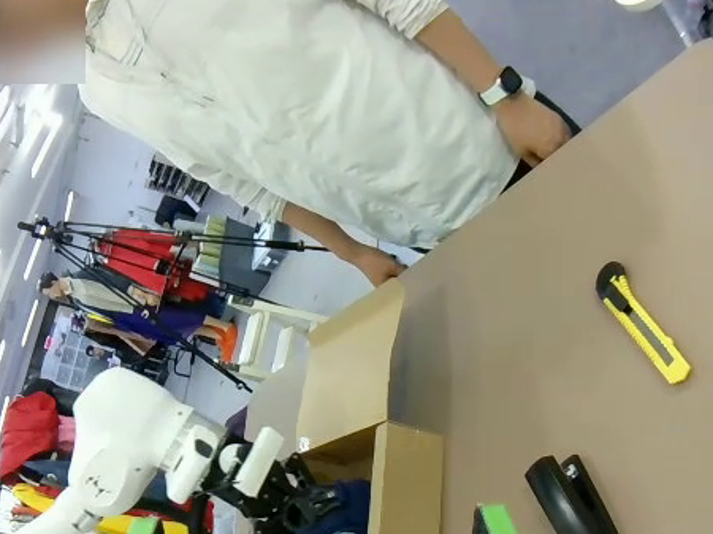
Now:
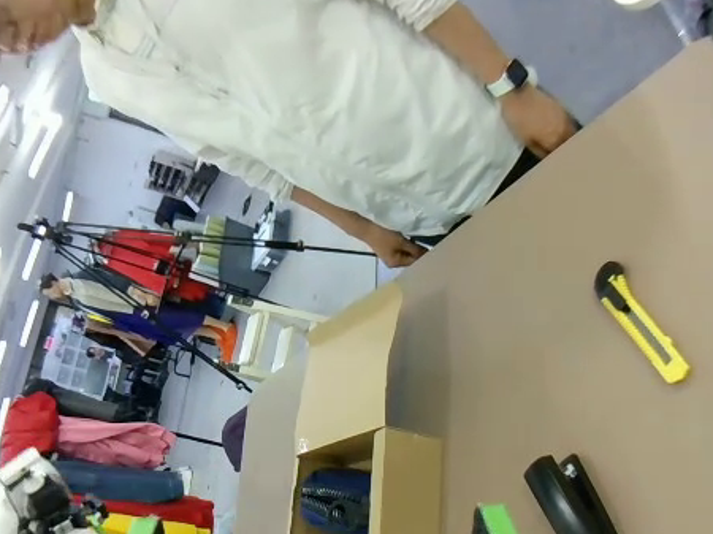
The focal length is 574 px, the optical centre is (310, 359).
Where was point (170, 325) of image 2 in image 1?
[170, 325]
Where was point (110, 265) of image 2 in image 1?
[110, 265]
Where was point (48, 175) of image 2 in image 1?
[48, 174]
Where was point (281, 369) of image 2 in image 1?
[281, 369]
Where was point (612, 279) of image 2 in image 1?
[613, 280]
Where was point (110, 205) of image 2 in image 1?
[110, 204]
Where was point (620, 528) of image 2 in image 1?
[621, 528]
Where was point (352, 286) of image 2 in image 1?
[353, 286]
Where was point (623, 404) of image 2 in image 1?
[624, 405]
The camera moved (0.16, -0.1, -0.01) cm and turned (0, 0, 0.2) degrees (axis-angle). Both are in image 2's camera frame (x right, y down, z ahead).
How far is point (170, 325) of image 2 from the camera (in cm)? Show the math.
Match in image 1: (170, 325)
Lens distortion: small
Without the rotation = (170, 325) rotated by (0, 0, -0.2) degrees = (170, 325)
Parallax in x = 170 - 170 = 0 px, too small to triangulate
Depth by eye ≈ 469.8 cm
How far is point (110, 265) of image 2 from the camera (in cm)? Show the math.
Match in image 1: (110, 265)
Lens distortion: too large to triangulate
Depth by eye ≈ 441.5 cm
